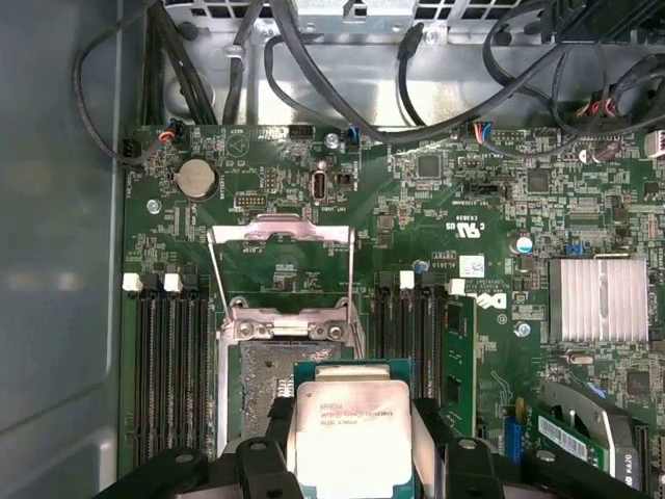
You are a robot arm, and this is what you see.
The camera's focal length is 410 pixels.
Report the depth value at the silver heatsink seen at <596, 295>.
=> 0.204 m
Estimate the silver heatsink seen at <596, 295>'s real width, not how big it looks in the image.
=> 0.046 m
